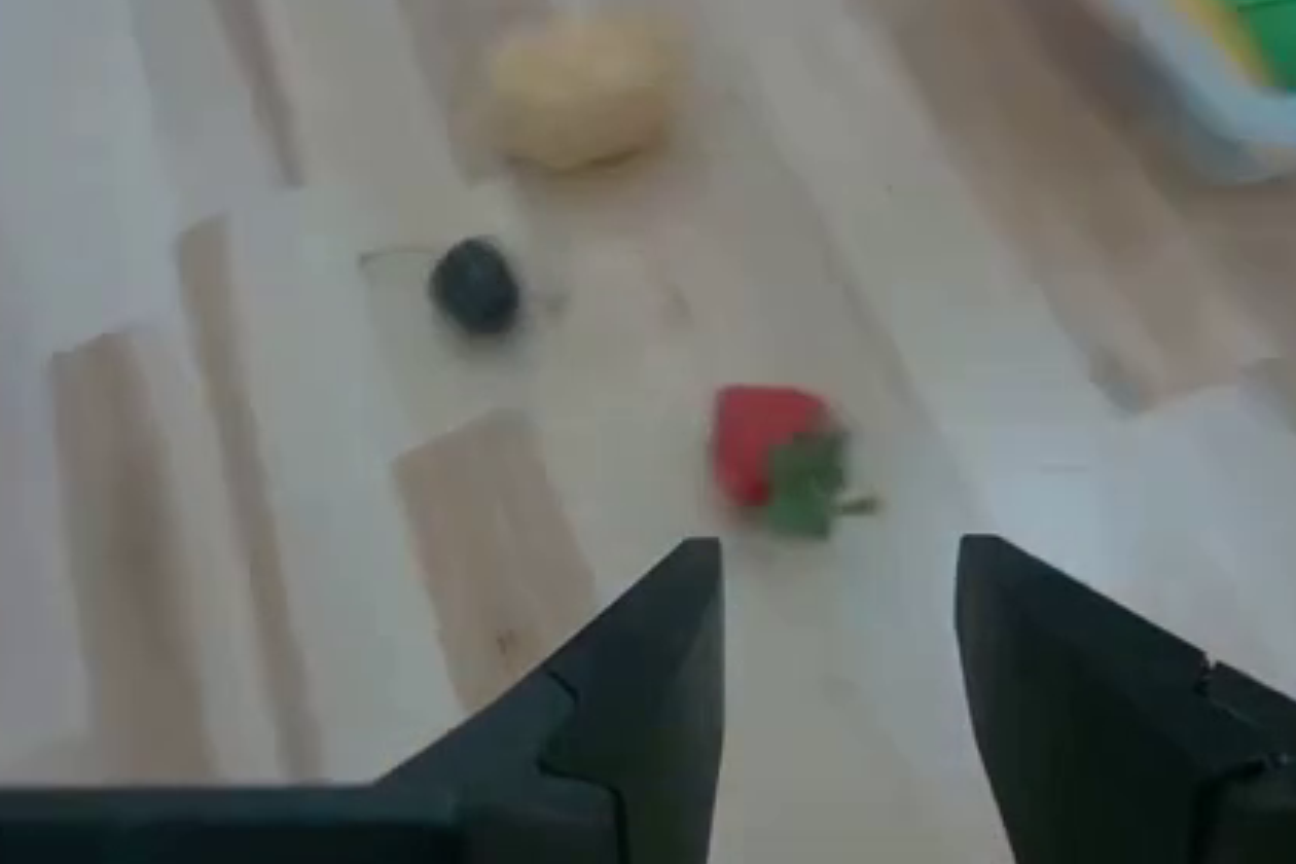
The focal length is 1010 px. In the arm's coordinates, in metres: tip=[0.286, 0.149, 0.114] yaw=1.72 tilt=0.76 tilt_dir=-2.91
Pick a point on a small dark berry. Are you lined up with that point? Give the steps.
Small dark berry: at (473, 282)
Spot straight below the gripper: (839, 709)
Gap right in the image ≈ -0.092 m
Gap up in the image ≈ 0.108 m
Image right, in the arm's axes = (cos(yaw), sin(yaw)) = (cos(1.72), sin(1.72)) = (-0.149, 0.989)
Image up, in the arm's axes = (-sin(yaw), cos(yaw)) = (-0.989, -0.149)
Move = gap right × image right + gap up × image up = -0.092 × (-0.149, 0.989) + 0.108 × (-0.989, -0.149) = (-0.093, -0.107) m
Goal = tip + move = (0.286, 0.149) + (-0.093, -0.107) = (0.193, 0.042) m
Distance to move = √((-0.093)² + (-0.107)²) = 0.142 m
Lined up (within 0.02 m)? 0.142 ≥ 0.02, so no
